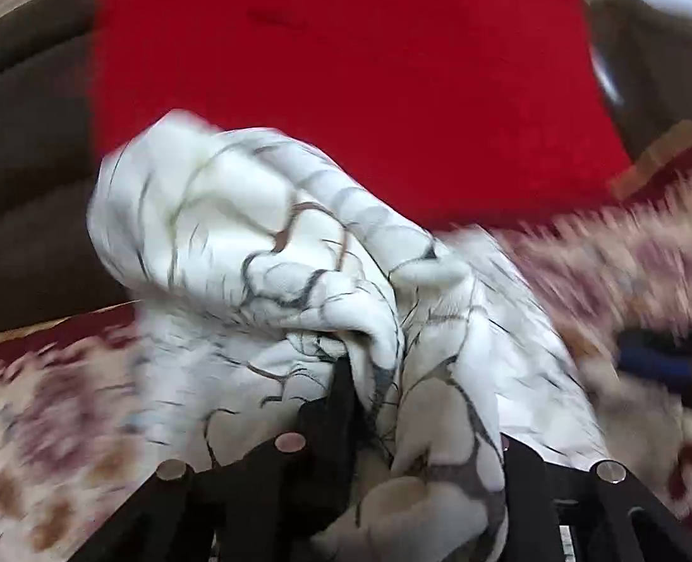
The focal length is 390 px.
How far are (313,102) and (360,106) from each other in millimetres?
61

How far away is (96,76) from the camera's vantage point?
15.56 inches

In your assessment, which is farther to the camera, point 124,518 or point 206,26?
point 206,26

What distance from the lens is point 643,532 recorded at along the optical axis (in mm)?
47

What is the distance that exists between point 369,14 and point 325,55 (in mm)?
93

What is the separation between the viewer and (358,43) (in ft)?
1.488

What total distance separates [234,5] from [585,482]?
23.20 inches

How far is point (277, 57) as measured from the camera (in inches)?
17.44

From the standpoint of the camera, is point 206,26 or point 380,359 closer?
point 380,359

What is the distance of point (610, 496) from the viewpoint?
5.5 cm

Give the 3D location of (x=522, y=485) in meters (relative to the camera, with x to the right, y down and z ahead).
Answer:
(0.033, 0.040, 0.062)

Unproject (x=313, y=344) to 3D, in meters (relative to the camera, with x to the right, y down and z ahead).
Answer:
(-0.009, 0.018, 0.111)

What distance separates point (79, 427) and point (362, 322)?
0.303 metres

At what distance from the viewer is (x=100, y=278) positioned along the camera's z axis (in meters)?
0.441

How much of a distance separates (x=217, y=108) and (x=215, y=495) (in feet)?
1.562

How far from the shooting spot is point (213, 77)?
0.434 m

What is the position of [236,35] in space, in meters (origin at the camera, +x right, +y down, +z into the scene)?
(-0.154, -0.323, 0.429)

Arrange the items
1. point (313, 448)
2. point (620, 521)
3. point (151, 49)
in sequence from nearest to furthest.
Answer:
point (620, 521) < point (313, 448) < point (151, 49)

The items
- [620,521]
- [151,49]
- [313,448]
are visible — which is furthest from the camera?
[151,49]

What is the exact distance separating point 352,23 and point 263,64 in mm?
136

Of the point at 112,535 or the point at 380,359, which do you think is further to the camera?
the point at 380,359

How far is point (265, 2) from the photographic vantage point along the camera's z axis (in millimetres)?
427

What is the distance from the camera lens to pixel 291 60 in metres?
0.447
